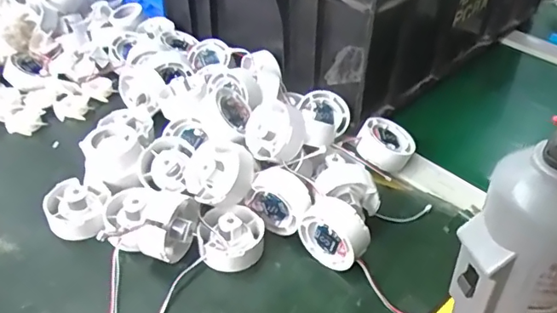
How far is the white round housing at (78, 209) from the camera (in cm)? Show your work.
Edges: (42, 201), (105, 201)
Physical span ≈ 5.6 cm
Apparent span = 105 - 42 = 63 px
Focal length ≈ 520 px
Distance from the camera = focal length * physical span / apparent span = 520 * 5.6 / 63 = 46.2 cm
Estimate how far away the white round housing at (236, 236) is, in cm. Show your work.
Edges: (196, 236), (264, 236)
Physical span ≈ 5.7 cm
Apparent span = 264 - 196 = 68 px
Distance from the camera = focal length * physical span / apparent span = 520 * 5.7 / 68 = 43.6 cm
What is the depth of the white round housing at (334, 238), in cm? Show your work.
Edges: (307, 210), (361, 256)
Physical span ≈ 5.7 cm
Apparent span = sqrt((361 - 307)^2 + (256 - 210)^2) = 71 px
Distance from the camera = focal length * physical span / apparent span = 520 * 5.7 / 71 = 41.7 cm
